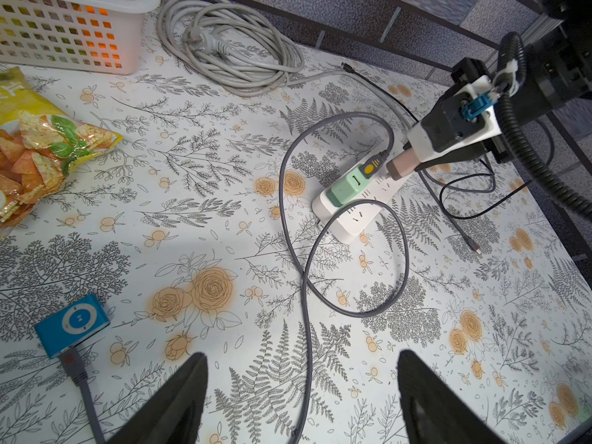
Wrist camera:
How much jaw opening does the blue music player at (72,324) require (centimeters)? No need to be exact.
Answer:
I'd put it at 3 centimeters.
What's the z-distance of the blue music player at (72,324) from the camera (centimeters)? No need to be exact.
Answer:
Around 20 centimeters.
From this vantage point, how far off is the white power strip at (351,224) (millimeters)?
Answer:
Maybe 327 millimeters.
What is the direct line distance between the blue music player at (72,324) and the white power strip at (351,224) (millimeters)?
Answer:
Straight line: 290 millimeters.
